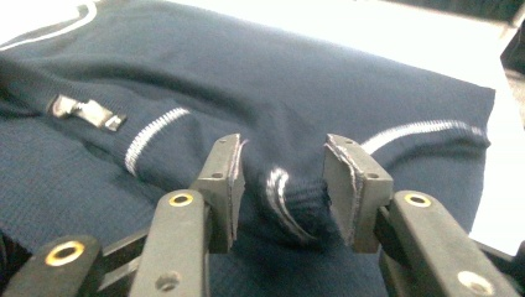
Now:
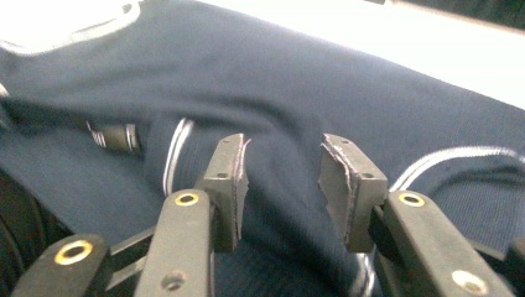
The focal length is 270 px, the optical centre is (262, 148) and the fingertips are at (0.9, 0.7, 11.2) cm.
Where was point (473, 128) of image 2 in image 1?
[427, 104]
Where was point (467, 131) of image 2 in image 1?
[421, 108]
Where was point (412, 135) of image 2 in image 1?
[367, 114]
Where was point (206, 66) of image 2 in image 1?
[163, 60]
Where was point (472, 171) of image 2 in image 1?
[426, 145]
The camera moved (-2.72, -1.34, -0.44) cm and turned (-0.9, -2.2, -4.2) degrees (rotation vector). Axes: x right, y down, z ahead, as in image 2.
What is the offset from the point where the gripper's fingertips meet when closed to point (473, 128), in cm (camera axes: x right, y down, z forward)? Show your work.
In image 1: (427, 104)
Lens distortion: small
With the camera's turn undone = (427, 104) rotated by (0.9, 2.2, 4.2) degrees = (445, 111)
Parallax in x = 445 − 473 = -28 px
Pixels from centre = 445 − 262 = 183 px
Depth = (focal length × move right − pixels from centre × move ahead) ÷ parallax = (270 × (-2.72) − 183 × (-0.44)) ÷ (-28) = (-734.4 − (-80.52)) ÷ (-28) = -653.88 ÷ (-28) = 23.4 cm
Right of the camera ≈ 18.5 cm
Down from the camera ≈ -1.8 cm
From the fingertips = (right, down, depth) − fingertips = (18.5, -1.8, 23.4) − (0.9, 0.7, 11.2) = (17.6, -2.5, 12.2) cm
If I closed now, would that point be between the fingertips? no
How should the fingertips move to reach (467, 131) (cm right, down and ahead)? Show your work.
In image 1: (421, 108)
Lens distortion: small
With the camera's turn undone = (421, 108) rotated by (0.9, 2.2, 4.2) degrees = (438, 115)
Parallax in x = 438 − 467 = -29 px
Pixels from centre = 438 − 262 = 176 px
Depth = (focal length × move right − pixels from centre × move ahead) ÷ parallax = (270 × (-2.72) − 176 × (-0.44)) ÷ (-29) = (-734.4 − (-77.44)) ÷ (-29) = -656.96 ÷ (-29) = 22.7 cm
Right of the camera ≈ 17.4 cm
Down from the camera ≈ -1.4 cm
From the fingertips = (right, down, depth) − fingertips = (17.4, -1.4, 22.7) − (0.9, 0.7, 11.2) = (16.5, -2.1, 11.5) cm
If I closed now, would that point be between the fingertips? no
